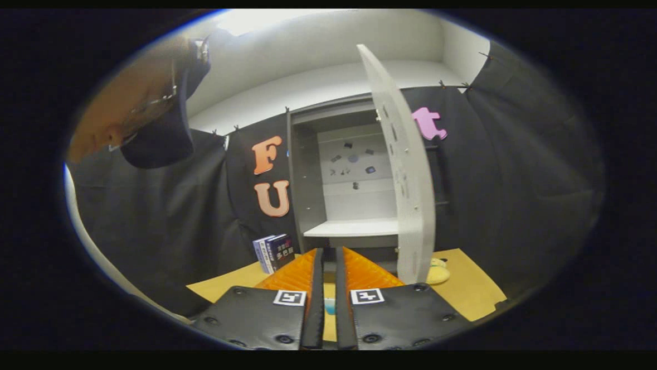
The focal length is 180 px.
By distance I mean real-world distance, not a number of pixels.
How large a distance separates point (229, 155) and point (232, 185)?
298 mm

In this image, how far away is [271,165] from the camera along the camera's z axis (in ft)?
4.132

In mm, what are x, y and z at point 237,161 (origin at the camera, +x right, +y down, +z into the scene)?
(-736, -225, 1344)

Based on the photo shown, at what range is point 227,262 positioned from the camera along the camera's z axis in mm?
1140

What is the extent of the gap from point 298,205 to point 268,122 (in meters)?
0.951

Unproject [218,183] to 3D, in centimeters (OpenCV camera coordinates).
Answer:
(-89.2, -1.3, 128.9)

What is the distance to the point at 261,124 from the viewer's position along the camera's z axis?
134.3 centimetres

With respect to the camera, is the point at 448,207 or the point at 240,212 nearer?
the point at 448,207

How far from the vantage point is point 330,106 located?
2.404ft

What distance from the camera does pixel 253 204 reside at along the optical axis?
1.310m

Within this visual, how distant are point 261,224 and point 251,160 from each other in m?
0.569

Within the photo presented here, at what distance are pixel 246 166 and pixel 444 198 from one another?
4.587 feet

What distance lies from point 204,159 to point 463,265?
6.075 ft

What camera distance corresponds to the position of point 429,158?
0.890m

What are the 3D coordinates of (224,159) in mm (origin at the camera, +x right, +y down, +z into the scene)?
(-894, -256, 1386)

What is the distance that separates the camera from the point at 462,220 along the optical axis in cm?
81.2

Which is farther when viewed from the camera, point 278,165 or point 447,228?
point 278,165

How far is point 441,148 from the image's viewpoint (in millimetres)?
870

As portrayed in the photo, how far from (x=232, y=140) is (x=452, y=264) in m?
1.855

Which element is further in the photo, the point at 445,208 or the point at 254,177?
the point at 254,177

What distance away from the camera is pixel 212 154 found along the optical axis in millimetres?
1279
